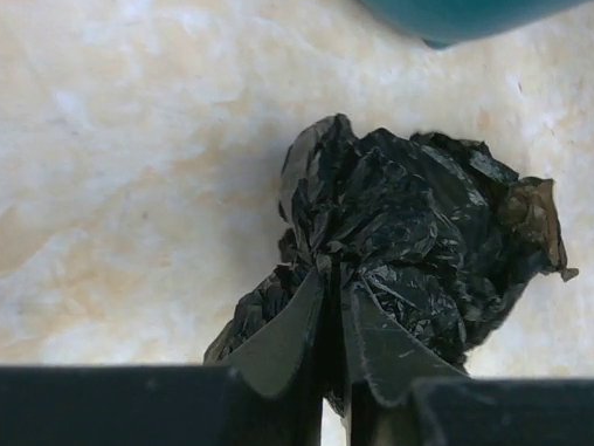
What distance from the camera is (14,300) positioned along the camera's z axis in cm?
26.7

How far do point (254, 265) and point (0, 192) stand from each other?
14.2 centimetres

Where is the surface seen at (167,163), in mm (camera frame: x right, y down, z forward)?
(-75, -35, 301)

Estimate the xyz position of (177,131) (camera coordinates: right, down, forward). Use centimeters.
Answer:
(-7.0, -5.4, 30.4)

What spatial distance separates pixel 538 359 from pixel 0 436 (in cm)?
47.2

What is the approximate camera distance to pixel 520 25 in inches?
12.08

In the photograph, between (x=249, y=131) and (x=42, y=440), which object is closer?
(x=42, y=440)

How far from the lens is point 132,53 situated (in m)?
0.294

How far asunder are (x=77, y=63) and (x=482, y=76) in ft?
1.005

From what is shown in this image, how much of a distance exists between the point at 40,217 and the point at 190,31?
0.137 meters

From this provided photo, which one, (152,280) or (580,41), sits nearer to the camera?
(152,280)

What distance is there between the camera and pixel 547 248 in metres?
0.346

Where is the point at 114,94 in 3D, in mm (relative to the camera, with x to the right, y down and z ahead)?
(-102, -72, 290)

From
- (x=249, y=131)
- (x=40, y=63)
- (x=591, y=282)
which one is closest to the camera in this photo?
(x=40, y=63)

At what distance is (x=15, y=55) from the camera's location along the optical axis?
0.270 metres

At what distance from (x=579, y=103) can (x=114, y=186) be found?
42.6 cm

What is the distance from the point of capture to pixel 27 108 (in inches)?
10.68

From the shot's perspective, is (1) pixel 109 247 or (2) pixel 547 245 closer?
(1) pixel 109 247

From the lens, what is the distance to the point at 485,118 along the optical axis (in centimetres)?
41.2

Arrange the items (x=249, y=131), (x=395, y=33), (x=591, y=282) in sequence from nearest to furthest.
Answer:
(x=249, y=131) → (x=395, y=33) → (x=591, y=282)

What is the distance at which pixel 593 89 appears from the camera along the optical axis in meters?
0.477

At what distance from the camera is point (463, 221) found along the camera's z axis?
0.266m

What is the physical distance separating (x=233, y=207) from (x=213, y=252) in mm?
30
